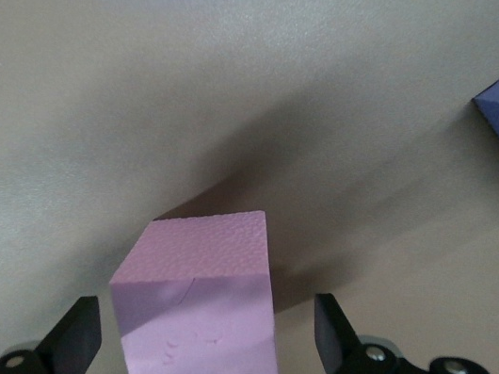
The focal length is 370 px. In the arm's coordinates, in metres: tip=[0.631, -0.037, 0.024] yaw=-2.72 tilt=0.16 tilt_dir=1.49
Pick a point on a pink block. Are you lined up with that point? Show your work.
Pink block: at (190, 289)
Spot straight below the gripper: (207, 298)
Gap right in the image: about -0.002 m
Gap up in the image: about 0.024 m
Image right, in the arm's axes = (cos(yaw), sin(yaw)) = (cos(-2.72), sin(-2.72)) = (-0.912, -0.409)
Image up, in the arm's axes = (-sin(yaw), cos(yaw)) = (0.409, -0.912)
Move = gap right * image right + gap up * image up = -0.002 * (-0.912, -0.409) + 0.024 * (0.409, -0.912) = (0.012, -0.021) m
Target = tip + move = (0.631, -0.037) + (0.012, -0.021) = (0.643, -0.058) m
Distance to move = sqrt(0.012^2 + (-0.021)^2) = 0.024 m
Lined up (within 0.02 m)? 0.024 >= 0.02, so no
